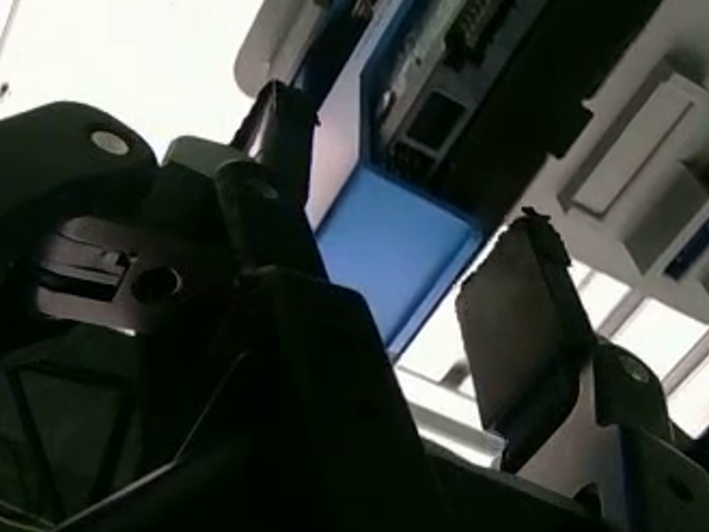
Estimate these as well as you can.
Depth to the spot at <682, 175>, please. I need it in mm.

286 millimeters from the camera.

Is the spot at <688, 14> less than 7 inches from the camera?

No

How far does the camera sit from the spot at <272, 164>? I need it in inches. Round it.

The camera is 5 inches from the spot at <272, 164>.

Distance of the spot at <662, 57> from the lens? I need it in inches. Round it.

Maybe 10 inches.

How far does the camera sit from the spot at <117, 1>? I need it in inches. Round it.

Depth: 10 inches.

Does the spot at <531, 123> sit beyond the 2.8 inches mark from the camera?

Yes

